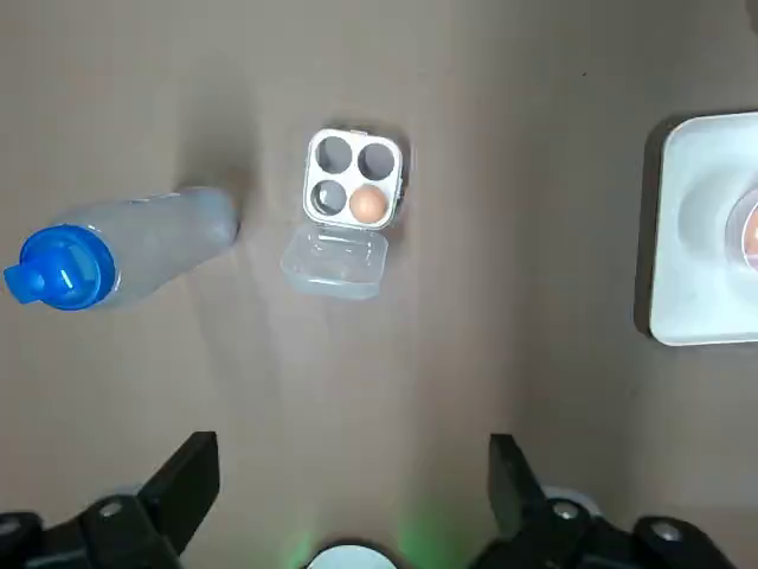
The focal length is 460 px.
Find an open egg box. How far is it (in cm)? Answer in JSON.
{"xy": [353, 178], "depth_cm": 50.5}
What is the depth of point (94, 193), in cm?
56.0
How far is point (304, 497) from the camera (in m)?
0.665
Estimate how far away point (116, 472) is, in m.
0.671
